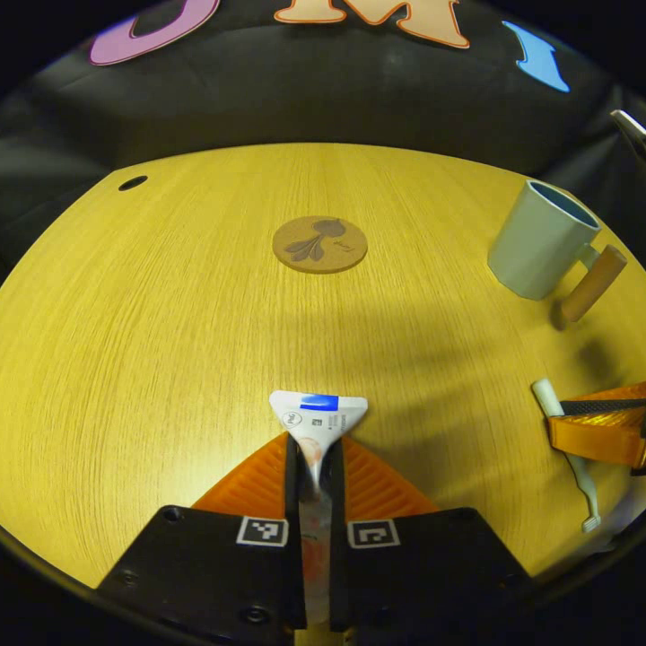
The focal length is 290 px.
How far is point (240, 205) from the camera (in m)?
0.288
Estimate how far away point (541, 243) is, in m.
0.171
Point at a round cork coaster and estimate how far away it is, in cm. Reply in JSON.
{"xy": [317, 243], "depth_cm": 24.7}
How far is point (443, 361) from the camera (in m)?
0.183
